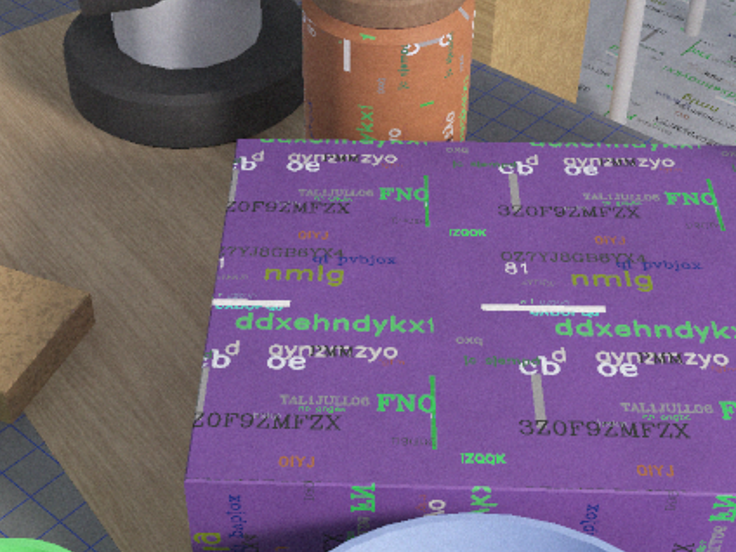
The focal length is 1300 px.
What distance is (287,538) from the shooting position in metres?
0.454

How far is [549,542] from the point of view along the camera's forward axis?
1.430 ft

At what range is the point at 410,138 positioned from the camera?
24.62 inches

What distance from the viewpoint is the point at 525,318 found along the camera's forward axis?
496 mm

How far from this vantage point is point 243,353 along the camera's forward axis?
480 millimetres

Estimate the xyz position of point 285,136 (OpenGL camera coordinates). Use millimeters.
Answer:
(-46, 77, -717)

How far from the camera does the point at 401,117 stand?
616mm

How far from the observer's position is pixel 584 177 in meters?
0.562

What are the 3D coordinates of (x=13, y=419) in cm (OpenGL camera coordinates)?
(-15.2, -6.2, -55.3)

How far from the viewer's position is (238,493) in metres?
0.438

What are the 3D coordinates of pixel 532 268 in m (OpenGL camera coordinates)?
(0.065, 0.003, -0.518)

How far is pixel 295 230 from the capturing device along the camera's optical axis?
534 millimetres
